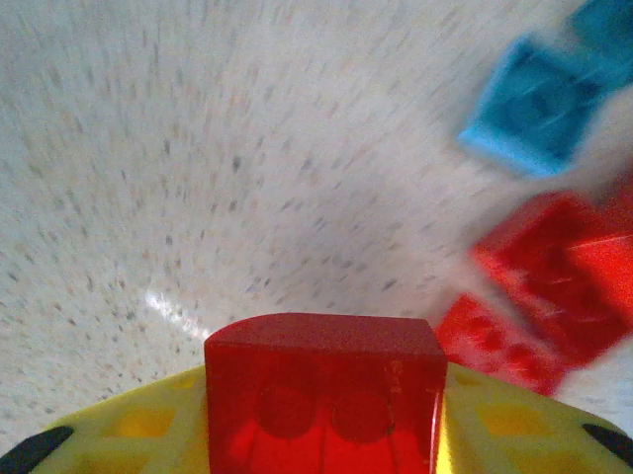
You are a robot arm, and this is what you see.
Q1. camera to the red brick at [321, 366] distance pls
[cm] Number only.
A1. 7.1

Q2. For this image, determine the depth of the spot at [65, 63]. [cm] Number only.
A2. 14.8

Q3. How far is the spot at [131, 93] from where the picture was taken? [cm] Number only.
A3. 14.7

